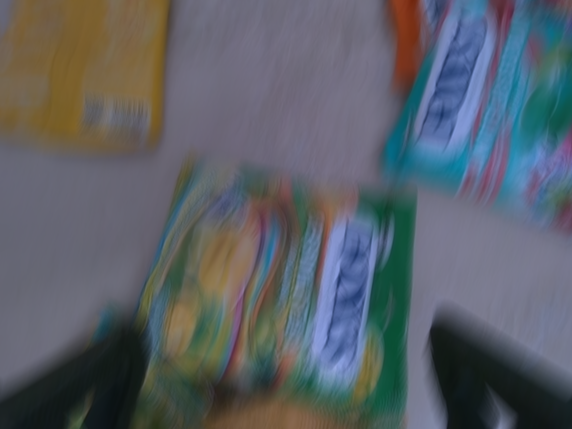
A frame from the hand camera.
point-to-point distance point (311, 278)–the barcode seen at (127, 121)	17.2 cm
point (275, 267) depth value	20.6 cm
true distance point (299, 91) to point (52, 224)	20.6 cm
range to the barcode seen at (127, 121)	25.0 cm
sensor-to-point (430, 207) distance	24.4 cm
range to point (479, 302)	23.1 cm
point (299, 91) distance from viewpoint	26.3 cm
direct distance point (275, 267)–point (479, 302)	14.1 cm
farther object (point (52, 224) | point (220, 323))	point (52, 224)
